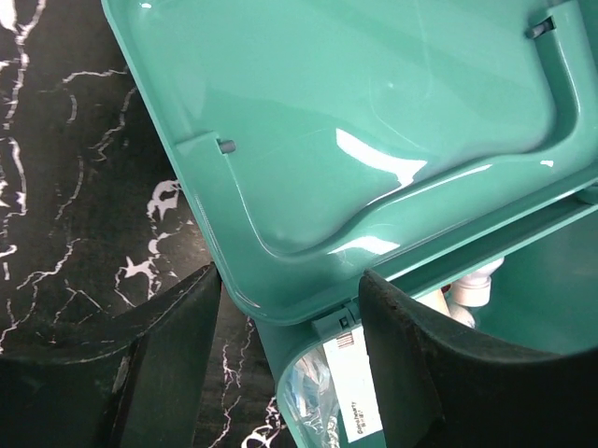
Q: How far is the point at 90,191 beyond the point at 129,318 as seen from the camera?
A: Roughly 13.1 centimeters
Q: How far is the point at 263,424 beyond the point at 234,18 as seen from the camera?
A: Roughly 15.3 centimeters
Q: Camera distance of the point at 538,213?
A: Roughly 18.4 centimeters
